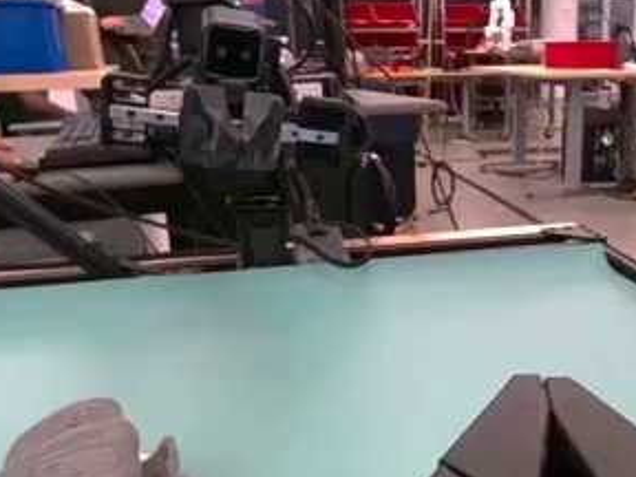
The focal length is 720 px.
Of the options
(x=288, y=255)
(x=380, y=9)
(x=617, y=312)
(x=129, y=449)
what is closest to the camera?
(x=129, y=449)

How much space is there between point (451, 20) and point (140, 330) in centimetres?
408.0

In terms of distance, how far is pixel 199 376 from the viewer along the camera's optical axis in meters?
0.530

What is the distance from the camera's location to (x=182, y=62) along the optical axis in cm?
60.2

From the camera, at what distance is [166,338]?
60.2 centimetres

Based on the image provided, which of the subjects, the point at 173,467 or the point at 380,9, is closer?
the point at 173,467

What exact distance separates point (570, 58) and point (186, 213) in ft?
9.161

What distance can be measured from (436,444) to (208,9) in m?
0.387

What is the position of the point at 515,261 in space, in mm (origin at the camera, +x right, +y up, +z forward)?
(202, -23, 706)

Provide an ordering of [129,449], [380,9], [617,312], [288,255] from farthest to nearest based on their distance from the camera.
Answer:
[380,9]
[288,255]
[617,312]
[129,449]

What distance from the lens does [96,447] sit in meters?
0.389

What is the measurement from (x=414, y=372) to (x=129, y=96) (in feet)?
1.003

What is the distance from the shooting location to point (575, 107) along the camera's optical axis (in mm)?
3510

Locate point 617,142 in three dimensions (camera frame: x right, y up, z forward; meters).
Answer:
(1.564, 0.514, 3.542)

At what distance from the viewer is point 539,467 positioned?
2.76 inches

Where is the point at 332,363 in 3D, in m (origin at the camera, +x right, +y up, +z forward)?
(0.012, -0.091, 0.525)

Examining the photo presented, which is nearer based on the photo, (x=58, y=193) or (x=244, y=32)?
(x=244, y=32)

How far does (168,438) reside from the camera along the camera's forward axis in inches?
16.70

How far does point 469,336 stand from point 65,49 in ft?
5.881

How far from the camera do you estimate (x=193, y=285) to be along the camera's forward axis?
2.355 ft

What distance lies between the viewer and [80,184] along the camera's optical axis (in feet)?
3.199

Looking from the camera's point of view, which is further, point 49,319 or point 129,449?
point 49,319

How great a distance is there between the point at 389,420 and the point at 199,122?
0.259 meters
